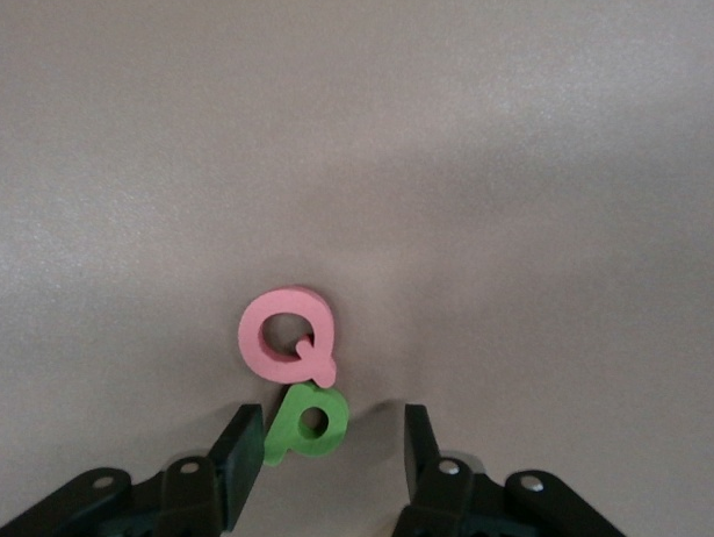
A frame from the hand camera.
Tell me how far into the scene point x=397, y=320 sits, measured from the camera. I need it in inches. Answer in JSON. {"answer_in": 6.2}
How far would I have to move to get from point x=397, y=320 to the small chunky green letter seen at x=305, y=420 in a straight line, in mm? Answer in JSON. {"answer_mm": 48}
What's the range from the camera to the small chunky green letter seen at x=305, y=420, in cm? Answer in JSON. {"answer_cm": 15.9}
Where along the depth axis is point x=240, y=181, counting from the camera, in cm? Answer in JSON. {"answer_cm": 15.0}
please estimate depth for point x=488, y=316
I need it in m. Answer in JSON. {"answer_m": 0.159}
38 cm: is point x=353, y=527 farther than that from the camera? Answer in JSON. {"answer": false}
